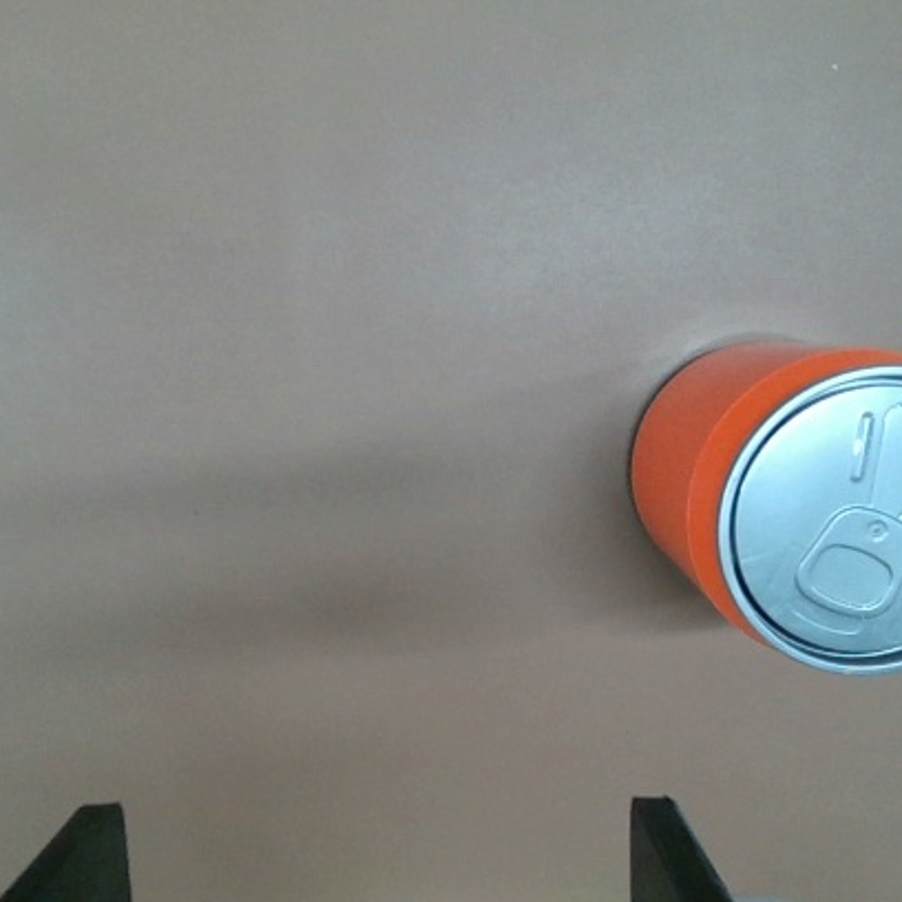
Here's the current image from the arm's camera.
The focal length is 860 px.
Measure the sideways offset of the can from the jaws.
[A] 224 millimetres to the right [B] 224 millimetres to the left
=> [A] 224 millimetres to the right
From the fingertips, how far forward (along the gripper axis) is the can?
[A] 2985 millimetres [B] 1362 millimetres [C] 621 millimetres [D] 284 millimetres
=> [D] 284 millimetres
